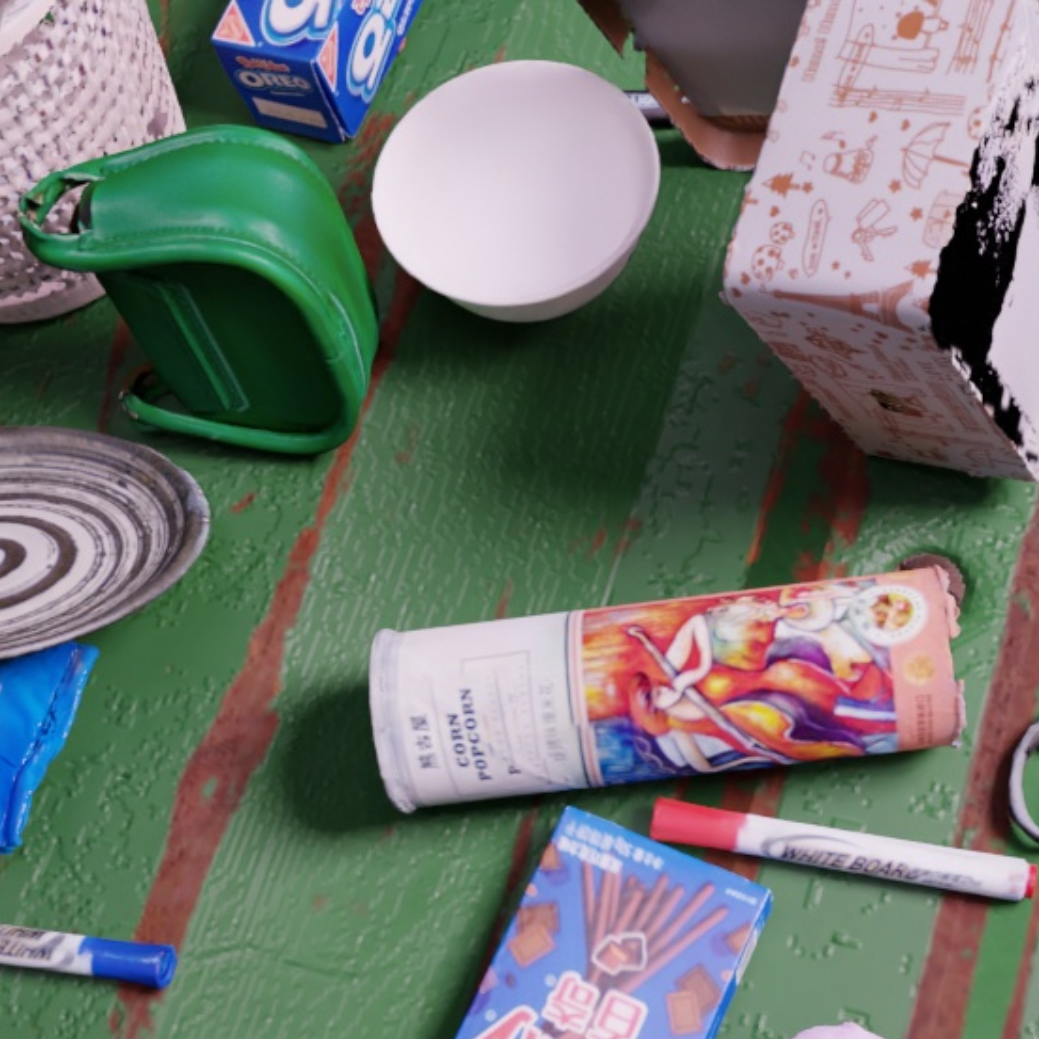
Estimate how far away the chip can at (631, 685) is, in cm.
65.2
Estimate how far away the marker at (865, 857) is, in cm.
65.1
